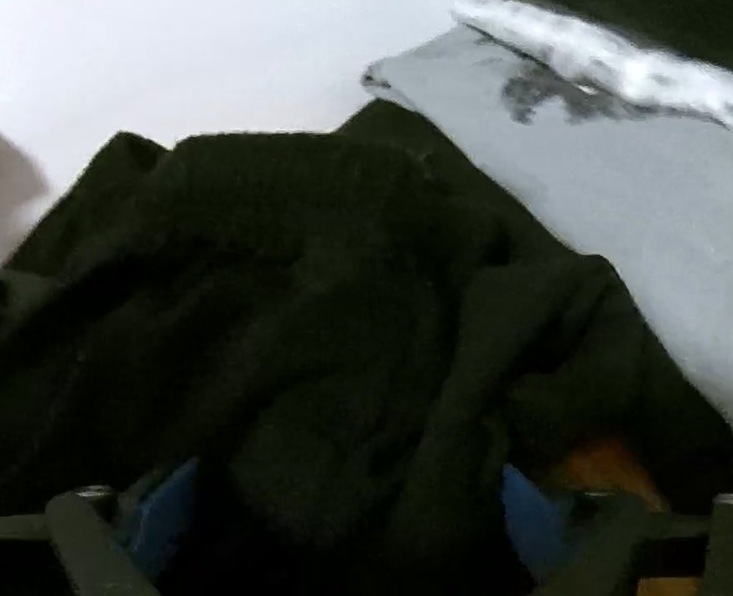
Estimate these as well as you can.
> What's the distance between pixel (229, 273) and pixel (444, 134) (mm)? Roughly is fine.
The real-world distance between pixel (229, 273) and pixel (444, 134) is approximately 184mm.
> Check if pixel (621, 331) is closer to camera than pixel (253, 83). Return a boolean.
True
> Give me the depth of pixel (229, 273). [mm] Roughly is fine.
The camera is separated from pixel (229, 273) by 156mm.
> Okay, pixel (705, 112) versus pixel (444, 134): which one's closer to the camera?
Of pixel (705, 112) and pixel (444, 134), the camera is closer to pixel (705, 112).
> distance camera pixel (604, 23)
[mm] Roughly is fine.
The depth of pixel (604, 23) is 252mm.
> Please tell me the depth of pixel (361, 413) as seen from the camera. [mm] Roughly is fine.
The distance between the camera and pixel (361, 413) comes out to 136mm.
